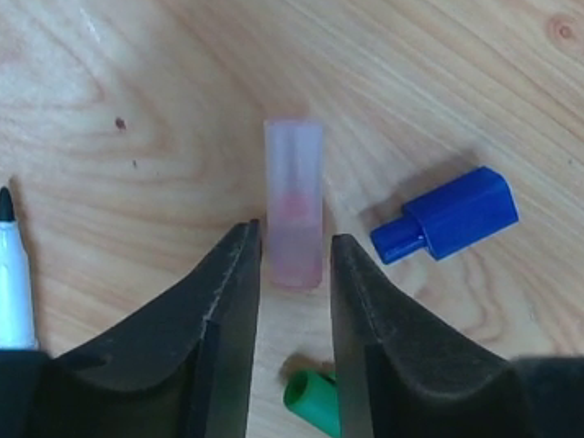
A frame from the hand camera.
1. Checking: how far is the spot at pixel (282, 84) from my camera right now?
Approx. 0.142 m
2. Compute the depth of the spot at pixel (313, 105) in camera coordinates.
Approx. 0.145 m
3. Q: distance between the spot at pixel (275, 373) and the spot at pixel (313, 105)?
Approx. 0.069 m
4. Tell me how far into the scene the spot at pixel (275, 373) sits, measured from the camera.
Approx. 0.166 m
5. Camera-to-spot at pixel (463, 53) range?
Approx. 0.148 m
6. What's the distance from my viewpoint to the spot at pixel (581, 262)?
Approx. 0.173 m
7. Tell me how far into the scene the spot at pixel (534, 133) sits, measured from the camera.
Approx. 0.158 m
